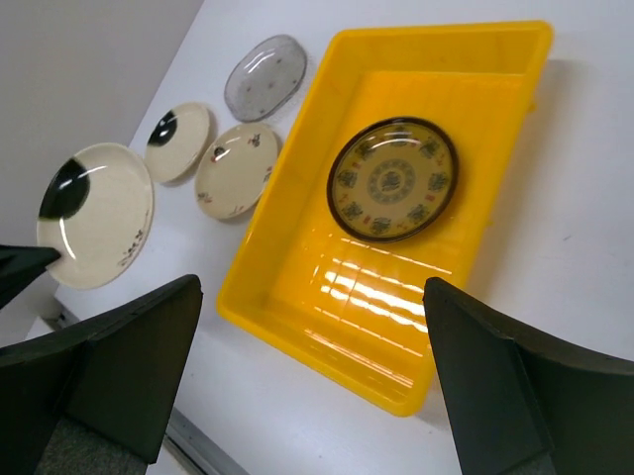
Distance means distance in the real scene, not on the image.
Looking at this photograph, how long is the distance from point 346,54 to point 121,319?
1.511ft

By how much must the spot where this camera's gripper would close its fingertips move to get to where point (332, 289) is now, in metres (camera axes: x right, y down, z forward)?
(0.013, 0.042, 0.286)

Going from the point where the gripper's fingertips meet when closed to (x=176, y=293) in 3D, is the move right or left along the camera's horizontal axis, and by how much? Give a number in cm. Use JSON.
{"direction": "left", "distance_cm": 4.2}

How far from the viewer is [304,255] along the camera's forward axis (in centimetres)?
46.7

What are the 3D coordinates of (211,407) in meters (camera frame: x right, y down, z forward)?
(-0.138, 0.208, 0.465)

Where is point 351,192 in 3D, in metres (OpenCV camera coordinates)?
(0.029, -0.049, 0.452)

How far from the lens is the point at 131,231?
38.0cm

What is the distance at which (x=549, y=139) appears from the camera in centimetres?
37.4

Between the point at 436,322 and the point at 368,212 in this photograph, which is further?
the point at 368,212

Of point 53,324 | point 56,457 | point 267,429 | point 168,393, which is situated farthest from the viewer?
point 53,324

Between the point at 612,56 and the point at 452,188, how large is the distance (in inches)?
7.70

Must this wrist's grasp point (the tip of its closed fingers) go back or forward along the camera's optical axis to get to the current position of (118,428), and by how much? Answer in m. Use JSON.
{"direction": "back", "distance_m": 0.058}

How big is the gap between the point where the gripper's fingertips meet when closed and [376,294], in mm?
268

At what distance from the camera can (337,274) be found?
17.25 inches

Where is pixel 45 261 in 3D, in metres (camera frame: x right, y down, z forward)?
(-0.285, 0.028, 0.390)

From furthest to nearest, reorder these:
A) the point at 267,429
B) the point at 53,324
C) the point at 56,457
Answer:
the point at 53,324 → the point at 267,429 → the point at 56,457

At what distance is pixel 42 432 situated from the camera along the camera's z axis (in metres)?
0.068

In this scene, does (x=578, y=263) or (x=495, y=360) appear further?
(x=578, y=263)

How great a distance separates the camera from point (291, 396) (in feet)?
1.374

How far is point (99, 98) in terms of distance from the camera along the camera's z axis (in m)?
0.692

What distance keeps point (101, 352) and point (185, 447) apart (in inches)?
18.52

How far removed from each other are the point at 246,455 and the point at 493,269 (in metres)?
0.328

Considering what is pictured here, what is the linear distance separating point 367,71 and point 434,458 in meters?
0.442

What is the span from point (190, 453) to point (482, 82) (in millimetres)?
549

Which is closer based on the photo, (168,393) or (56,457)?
(56,457)

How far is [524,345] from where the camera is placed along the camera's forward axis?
0.080 metres

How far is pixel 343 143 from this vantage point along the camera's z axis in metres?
0.491
